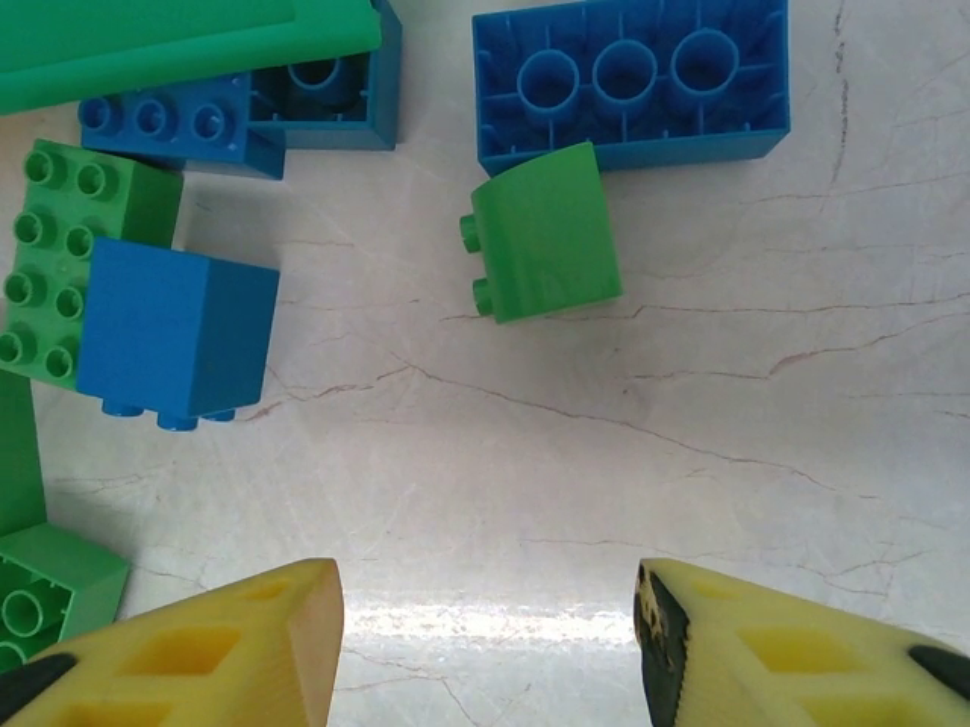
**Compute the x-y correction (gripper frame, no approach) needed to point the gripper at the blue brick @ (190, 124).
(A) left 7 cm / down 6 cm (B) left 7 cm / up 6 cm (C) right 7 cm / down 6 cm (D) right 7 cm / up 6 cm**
B

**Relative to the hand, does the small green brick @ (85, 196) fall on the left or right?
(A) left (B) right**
A

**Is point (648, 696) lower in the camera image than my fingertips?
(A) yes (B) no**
A

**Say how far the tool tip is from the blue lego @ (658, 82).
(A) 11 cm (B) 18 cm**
A

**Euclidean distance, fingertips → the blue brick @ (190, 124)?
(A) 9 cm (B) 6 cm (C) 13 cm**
C

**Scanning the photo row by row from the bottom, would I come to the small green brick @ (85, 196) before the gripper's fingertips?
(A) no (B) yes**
A

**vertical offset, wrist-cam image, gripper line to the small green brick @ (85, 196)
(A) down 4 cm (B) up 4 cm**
B

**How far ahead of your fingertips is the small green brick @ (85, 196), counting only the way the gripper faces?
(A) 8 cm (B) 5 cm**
A

